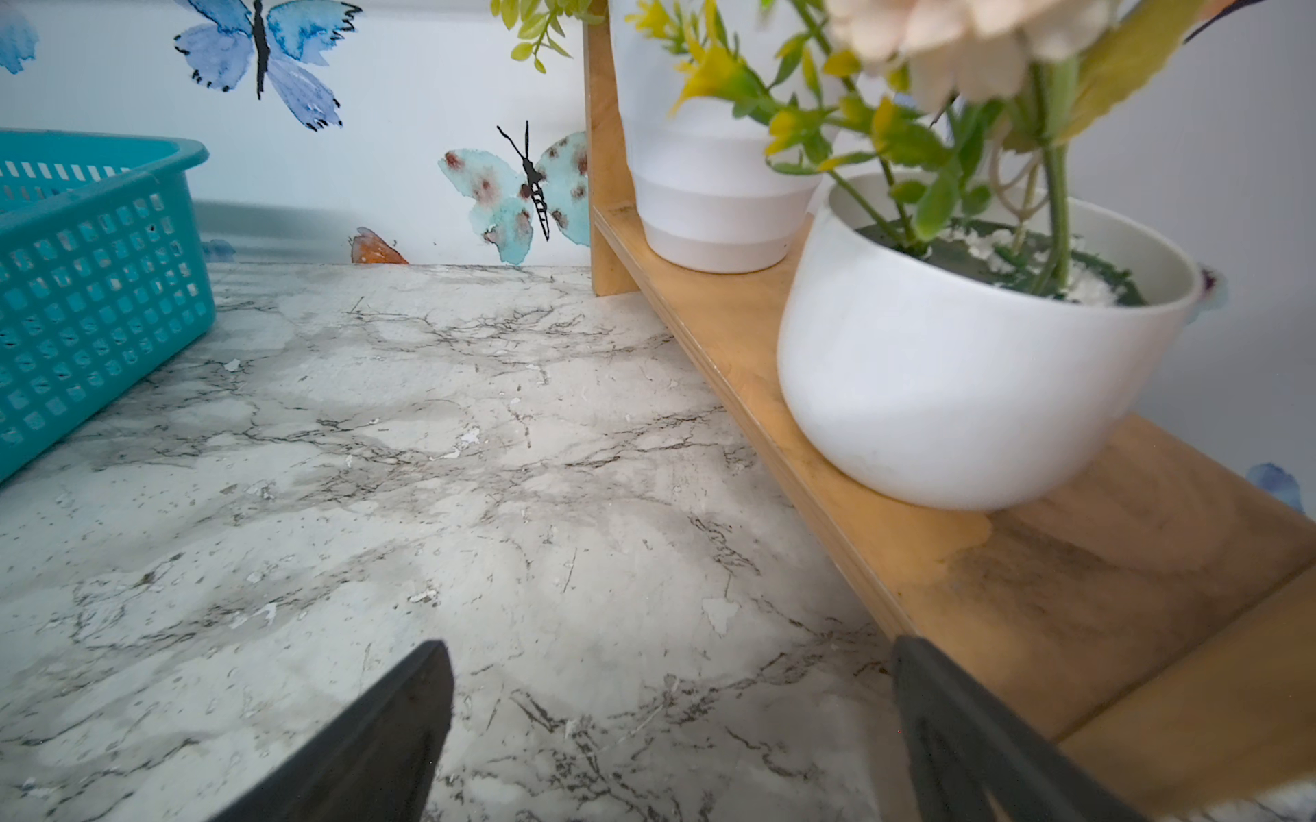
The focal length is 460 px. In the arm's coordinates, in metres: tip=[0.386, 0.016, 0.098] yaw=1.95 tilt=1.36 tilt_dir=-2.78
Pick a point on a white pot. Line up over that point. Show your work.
White pot: pixel (957, 389)
Where the gripper would land: (649, 800)
Error right in the image ≈ 0.074 m
Error up in the image ≈ 0.052 m
Image right, in the arm's axes = (cos(yaw), sin(yaw)) = (cos(1.95), sin(1.95)) = (-0.370, 0.929)
Image up, in the arm's axes = (-sin(yaw), cos(yaw)) = (-0.929, -0.370)
Move = error right · image right + error up · image up = 0.074 · (-0.370, 0.929) + 0.052 · (-0.929, -0.370) = (-0.076, 0.050) m
Goal = tip + move = (0.386, 0.016) + (-0.076, 0.050) = (0.310, 0.066) m
Distance to move = √((-0.076)² + 0.050²) = 0.091 m
Already lined up (within 0.02 m)? 0.091 ≥ 0.02, so no
